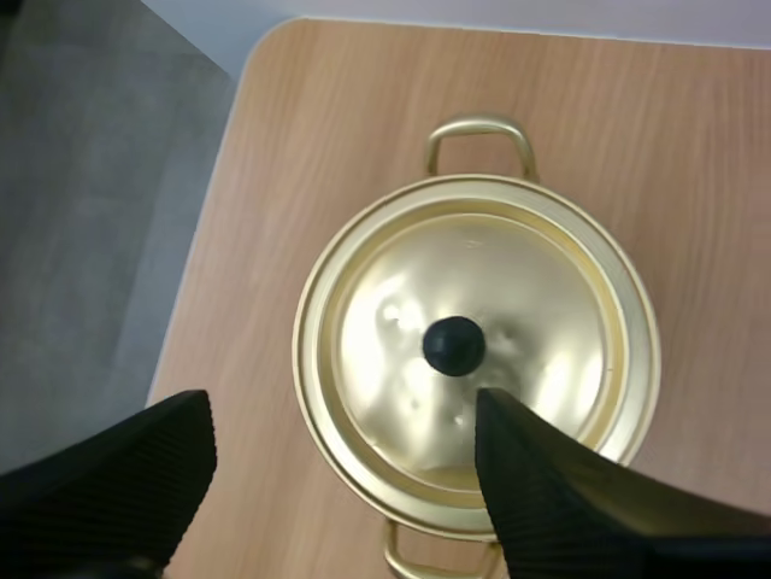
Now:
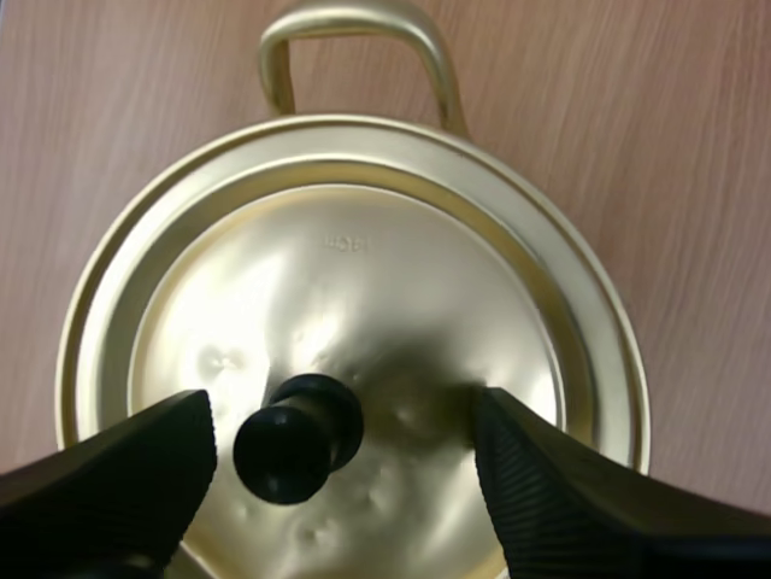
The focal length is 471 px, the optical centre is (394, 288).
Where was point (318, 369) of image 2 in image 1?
[457, 314]
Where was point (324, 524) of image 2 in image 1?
[460, 412]
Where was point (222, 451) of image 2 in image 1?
[393, 368]
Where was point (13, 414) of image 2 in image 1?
[209, 392]
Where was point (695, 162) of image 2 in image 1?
[692, 201]
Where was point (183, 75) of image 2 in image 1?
[344, 159]
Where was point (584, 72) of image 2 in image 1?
[612, 149]
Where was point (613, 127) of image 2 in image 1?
[635, 181]
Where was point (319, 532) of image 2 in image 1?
[457, 417]
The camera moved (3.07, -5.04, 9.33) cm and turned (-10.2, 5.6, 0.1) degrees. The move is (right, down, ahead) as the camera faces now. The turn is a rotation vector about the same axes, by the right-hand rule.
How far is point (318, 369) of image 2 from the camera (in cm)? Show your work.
Match in image 1: (457, 314)
Lens distortion: small
Corrected for the turn = (457, 314) rotated by (10.2, -5.6, -0.1) degrees = (411, 230)
Disparity in y = 230 - 369 = -139 px
Pixels from centre = 230 - 288 = -58 px
Depth = (focal length * move down - pixels from centre * move ahead) / disparity = (471 * (-5.04) - (-58) * 9.33) / (-139) = (-2373.84 - (-541.14)) / (-139) = -1832.7 / (-139) = 13.2 cm
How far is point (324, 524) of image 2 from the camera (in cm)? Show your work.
Match in image 1: (460, 412)
Lens distortion: small
Corrected for the turn = (460, 412) rotated by (10.2, -5.6, -0.1) degrees = (412, 325)
Disparity in y = 325 - 524 = -199 px
Pixels from centre = 325 - 288 = 37 px
Depth = (focal length * move down - pixels from centre * move ahead) / disparity = (471 * (-5.04) - 37 * 9.33) / (-199) = (-2373.84 - 345.21) / (-199) = -2719.05 / (-199) = 13.7 cm
